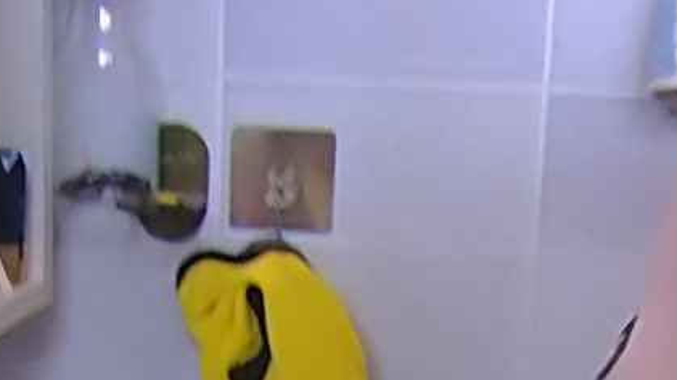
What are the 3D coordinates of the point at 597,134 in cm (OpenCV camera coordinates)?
(16.3, -3.5, 66.1)

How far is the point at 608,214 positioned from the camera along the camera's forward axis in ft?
2.202

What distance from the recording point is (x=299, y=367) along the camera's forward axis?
61.5cm

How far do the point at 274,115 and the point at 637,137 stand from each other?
0.235 m

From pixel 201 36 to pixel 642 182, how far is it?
0.299 m

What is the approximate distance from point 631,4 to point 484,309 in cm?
21.4

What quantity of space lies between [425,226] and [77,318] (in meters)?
0.257

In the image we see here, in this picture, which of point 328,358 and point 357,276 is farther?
point 357,276

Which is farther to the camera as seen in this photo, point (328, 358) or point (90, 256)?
point (90, 256)

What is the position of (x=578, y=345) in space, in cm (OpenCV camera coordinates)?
(15.5, 10.0, 67.7)

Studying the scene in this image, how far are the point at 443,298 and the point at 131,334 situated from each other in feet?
0.803

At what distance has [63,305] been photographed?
71.1 cm

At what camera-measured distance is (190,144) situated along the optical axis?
69.5 cm

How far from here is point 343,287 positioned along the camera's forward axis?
0.690 metres

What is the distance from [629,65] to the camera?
657 mm

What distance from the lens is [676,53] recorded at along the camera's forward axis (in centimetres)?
58.7

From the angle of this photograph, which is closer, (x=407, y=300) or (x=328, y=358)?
(x=328, y=358)

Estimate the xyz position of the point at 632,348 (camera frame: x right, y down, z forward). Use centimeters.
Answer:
(11.2, 6.0, 40.0)

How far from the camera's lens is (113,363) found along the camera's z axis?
772 mm

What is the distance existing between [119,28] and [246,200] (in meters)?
0.141

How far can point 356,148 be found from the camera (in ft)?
2.226
